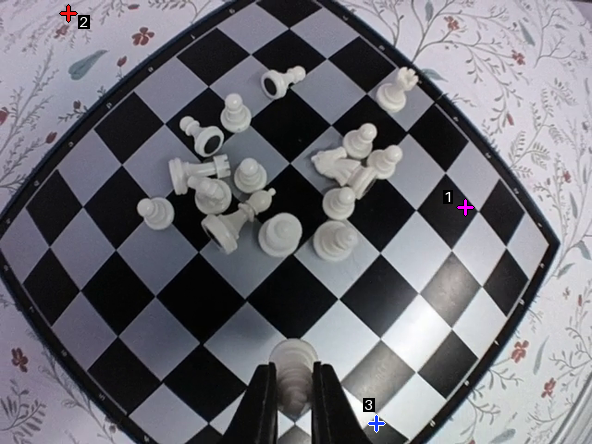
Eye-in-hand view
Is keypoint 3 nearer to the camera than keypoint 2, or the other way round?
keypoint 3
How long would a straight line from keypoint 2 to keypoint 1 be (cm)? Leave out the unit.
32.8
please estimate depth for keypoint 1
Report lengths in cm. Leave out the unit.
16.6
